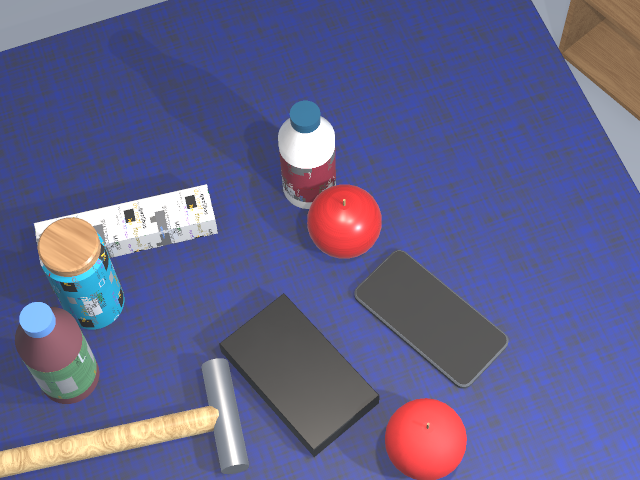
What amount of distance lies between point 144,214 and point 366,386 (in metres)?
0.29

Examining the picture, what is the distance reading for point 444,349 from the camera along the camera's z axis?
124.0 cm

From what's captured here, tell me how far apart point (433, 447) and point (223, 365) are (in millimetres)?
227

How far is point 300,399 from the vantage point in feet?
3.95

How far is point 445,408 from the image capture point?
3.797 feet

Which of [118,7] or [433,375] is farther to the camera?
[118,7]

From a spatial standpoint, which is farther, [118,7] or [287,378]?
[118,7]

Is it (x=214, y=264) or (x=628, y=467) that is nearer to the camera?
(x=628, y=467)

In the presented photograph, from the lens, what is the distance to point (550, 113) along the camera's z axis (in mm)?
1372

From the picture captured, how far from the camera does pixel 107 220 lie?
50.63 inches

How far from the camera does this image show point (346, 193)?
125.4 centimetres

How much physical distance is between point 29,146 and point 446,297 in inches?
19.25

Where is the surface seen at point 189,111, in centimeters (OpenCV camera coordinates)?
(-14.6, -14.4, 138.4)

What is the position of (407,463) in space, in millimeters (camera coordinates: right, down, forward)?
(81, 206, 1142)

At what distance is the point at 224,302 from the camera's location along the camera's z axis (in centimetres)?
127.8

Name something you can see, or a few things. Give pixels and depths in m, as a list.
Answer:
- bottle [56,353]: 1.135 m
- hammer [148,432]: 1.191 m

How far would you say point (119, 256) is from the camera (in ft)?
4.28

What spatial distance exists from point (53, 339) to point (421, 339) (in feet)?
1.20
